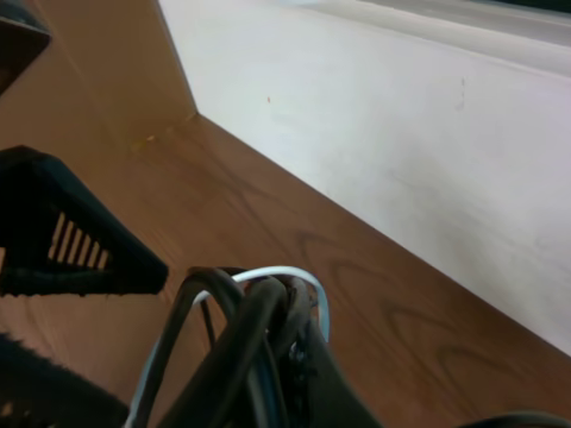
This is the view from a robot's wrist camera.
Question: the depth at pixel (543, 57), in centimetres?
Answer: 32.9 centimetres

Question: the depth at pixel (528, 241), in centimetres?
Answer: 45.0 centimetres

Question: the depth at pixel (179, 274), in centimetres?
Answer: 69.1 centimetres

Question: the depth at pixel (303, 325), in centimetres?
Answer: 8.5 centimetres

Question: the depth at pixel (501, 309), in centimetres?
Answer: 55.6 centimetres

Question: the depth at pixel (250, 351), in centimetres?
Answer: 6.9 centimetres

